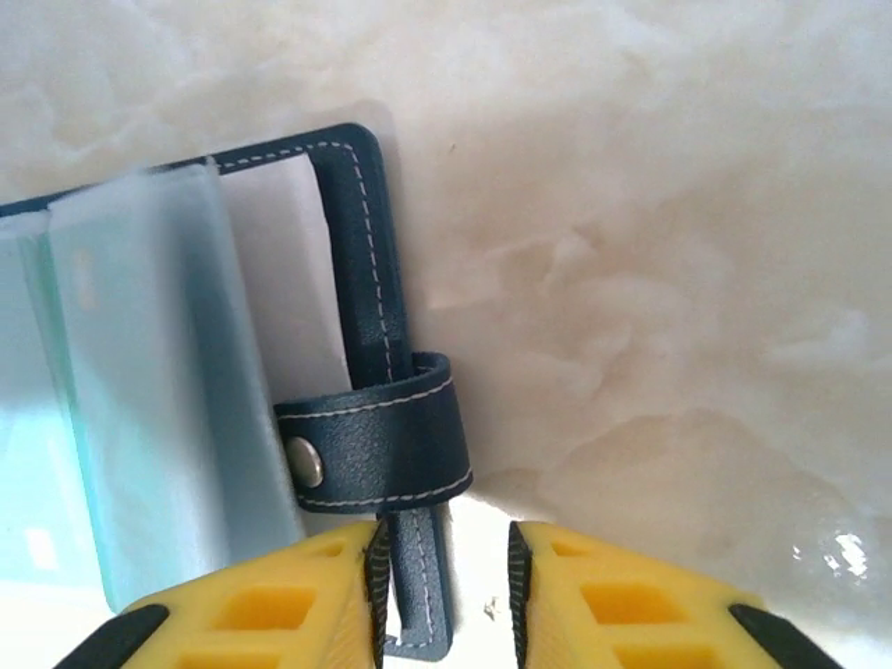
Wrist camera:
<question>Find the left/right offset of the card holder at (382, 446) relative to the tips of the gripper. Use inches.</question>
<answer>left 0.4</answer>
